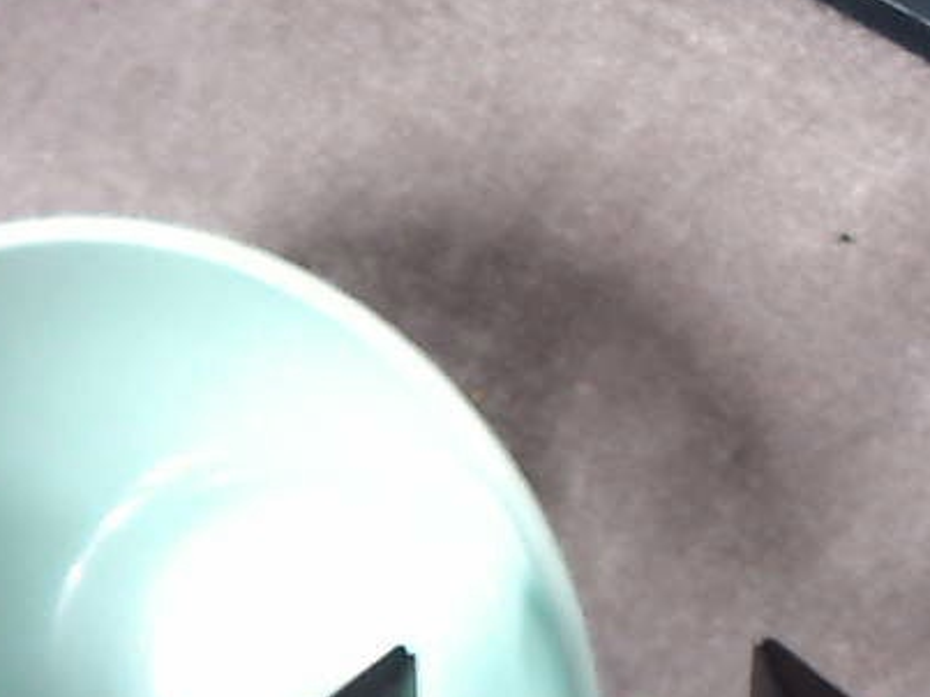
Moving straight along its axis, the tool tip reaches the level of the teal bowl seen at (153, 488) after 4.2 cm.
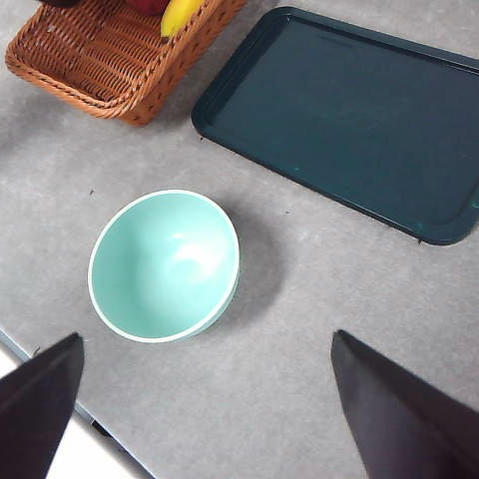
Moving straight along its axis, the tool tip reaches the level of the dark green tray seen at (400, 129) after 27.8 cm.
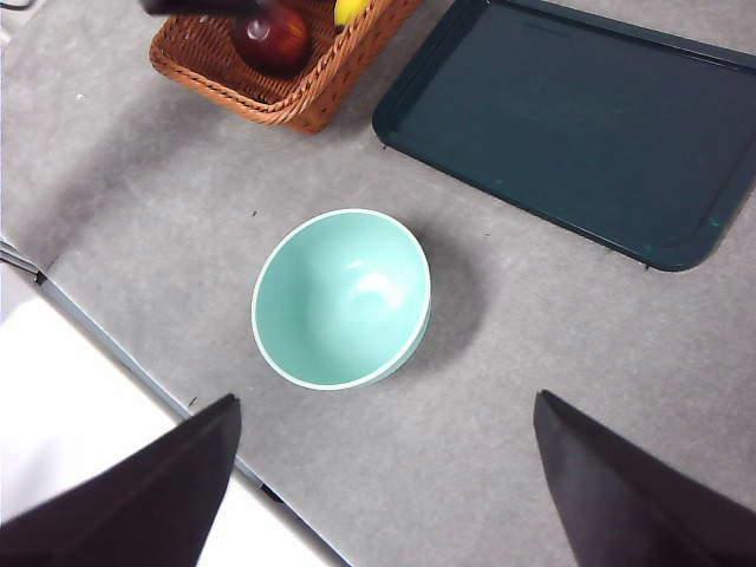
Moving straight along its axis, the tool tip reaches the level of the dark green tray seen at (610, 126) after 28.3 cm.
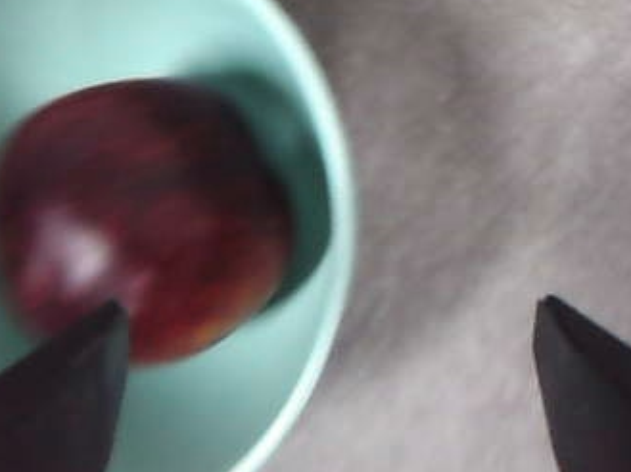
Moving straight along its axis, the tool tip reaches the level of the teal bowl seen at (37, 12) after 8.5 cm.
